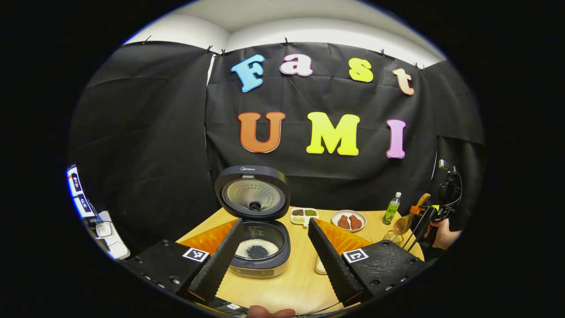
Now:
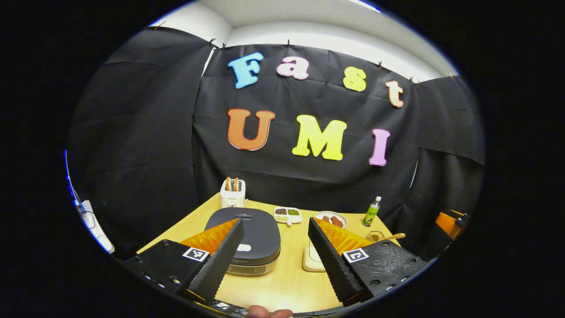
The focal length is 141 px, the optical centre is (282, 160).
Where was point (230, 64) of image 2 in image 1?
[233, 69]
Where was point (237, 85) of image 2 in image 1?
[244, 89]
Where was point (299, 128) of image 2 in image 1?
[311, 126]
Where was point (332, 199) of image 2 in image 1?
[351, 196]
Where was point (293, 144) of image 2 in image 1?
[306, 142]
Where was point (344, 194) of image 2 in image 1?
[363, 191]
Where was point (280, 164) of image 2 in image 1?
[296, 164]
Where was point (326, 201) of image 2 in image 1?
[345, 199]
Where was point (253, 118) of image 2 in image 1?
[263, 120]
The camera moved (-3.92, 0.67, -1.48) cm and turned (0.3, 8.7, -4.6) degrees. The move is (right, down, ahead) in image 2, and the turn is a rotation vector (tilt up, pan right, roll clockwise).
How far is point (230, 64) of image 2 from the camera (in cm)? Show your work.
Match in image 1: (233, 69)
Lens distortion: too large to triangulate
Depth ~ 79.5 cm
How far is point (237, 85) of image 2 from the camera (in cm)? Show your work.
Match in image 1: (244, 89)
Lens distortion: too large to triangulate
Depth ~ 84.4 cm
